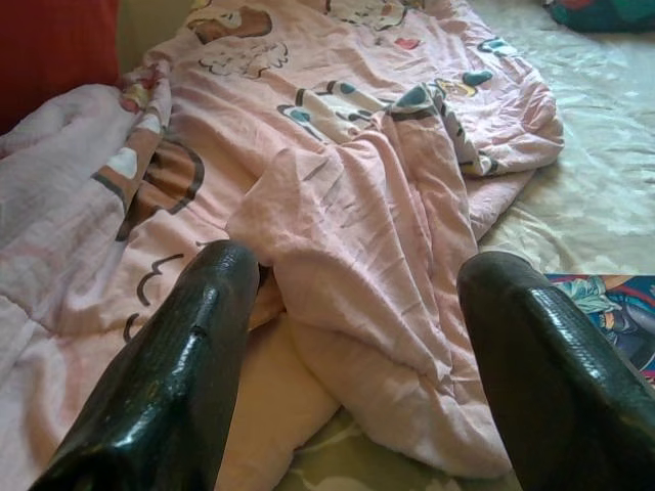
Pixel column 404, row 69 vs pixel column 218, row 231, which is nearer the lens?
pixel column 218, row 231
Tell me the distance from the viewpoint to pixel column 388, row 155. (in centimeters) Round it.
33 cm
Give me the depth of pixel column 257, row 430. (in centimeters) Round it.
24 cm
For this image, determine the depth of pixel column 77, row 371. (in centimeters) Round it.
26 cm
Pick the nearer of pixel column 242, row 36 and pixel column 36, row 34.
pixel column 36, row 34
